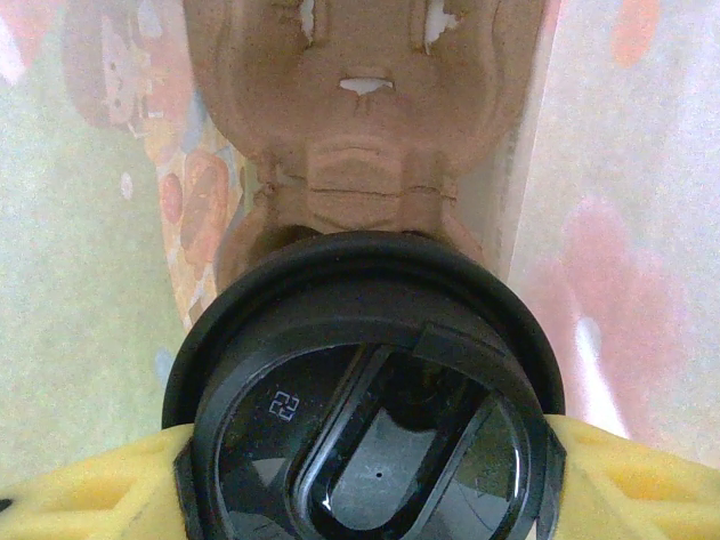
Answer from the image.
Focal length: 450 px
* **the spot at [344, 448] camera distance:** 0.085 m
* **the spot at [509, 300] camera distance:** 0.094 m
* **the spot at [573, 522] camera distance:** 0.073 m
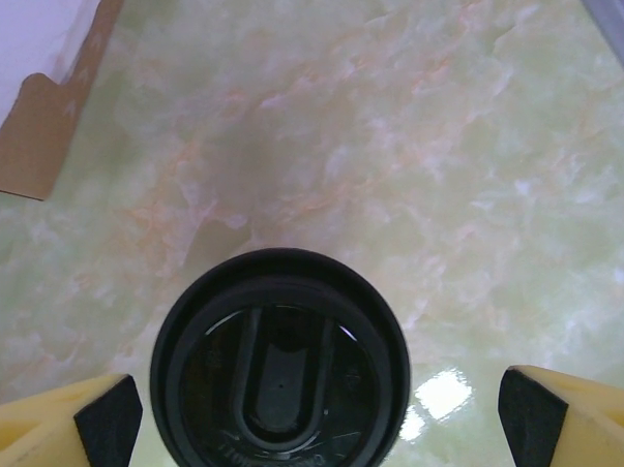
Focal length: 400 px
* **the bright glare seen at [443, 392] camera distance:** 0.249 m
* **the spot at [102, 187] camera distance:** 0.245 m
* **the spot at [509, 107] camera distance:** 0.256 m
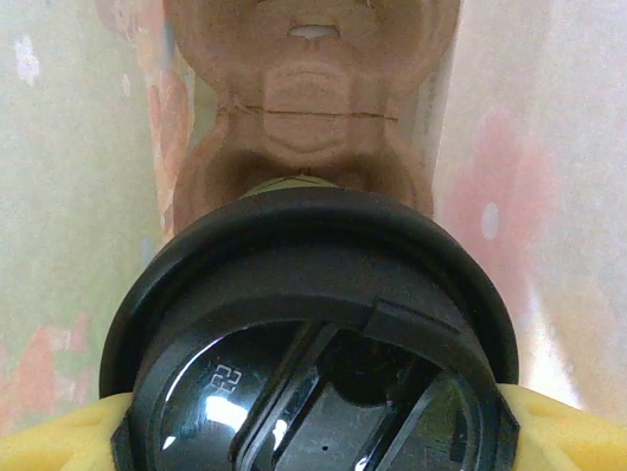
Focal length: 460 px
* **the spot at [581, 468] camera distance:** 0.068 m
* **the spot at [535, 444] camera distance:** 0.071 m
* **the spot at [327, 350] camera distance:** 0.078 m
